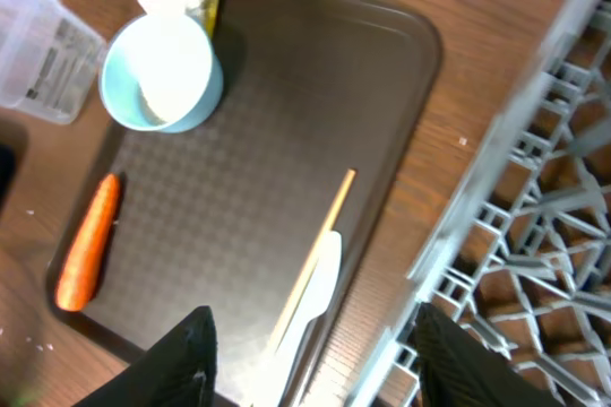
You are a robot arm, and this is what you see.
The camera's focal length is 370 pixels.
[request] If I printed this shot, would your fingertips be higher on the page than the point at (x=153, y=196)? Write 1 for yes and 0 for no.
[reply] 0.
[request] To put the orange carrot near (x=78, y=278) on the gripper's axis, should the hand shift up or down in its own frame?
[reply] It's down in the gripper's frame.
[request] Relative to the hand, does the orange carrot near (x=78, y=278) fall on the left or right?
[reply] I'd say left.
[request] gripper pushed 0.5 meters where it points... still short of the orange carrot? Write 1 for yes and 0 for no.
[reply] 0
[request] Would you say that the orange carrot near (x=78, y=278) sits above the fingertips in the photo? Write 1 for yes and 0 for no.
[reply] 1.
